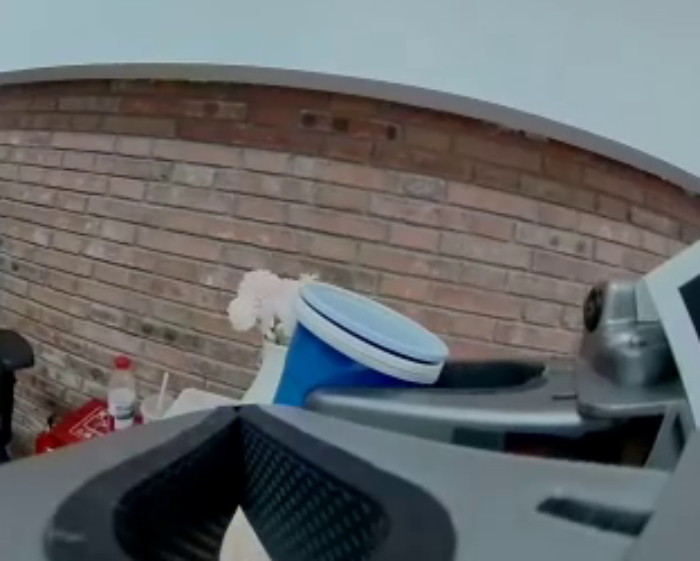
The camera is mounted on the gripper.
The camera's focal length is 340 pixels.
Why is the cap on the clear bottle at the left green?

The cap on that bottle is actually red, not green.

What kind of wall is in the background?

It is a brick wall in reddish and pinkish tones.

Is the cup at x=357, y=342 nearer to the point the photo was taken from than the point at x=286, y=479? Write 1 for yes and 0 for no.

0

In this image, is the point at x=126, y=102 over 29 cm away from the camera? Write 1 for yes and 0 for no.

1

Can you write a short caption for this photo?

Robot's view of a tilted blue tub

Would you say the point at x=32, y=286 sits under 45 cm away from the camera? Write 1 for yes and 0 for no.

0

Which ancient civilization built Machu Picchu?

The Inca

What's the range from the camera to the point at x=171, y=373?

About 78.2 cm.

